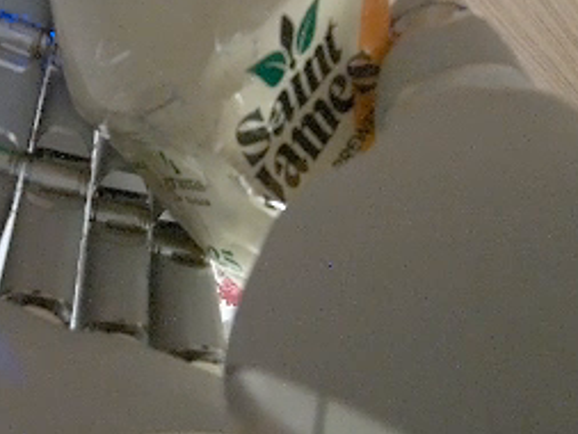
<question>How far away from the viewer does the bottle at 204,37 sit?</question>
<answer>8.7 centimetres.</answer>
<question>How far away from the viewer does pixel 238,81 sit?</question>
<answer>9.0 centimetres.</answer>
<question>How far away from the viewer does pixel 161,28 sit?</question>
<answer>8.7 centimetres.</answer>
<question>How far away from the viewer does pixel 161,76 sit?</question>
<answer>8.7 centimetres.</answer>
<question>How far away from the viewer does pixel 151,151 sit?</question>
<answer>9.5 centimetres.</answer>
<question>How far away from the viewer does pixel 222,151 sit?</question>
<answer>9.3 centimetres.</answer>
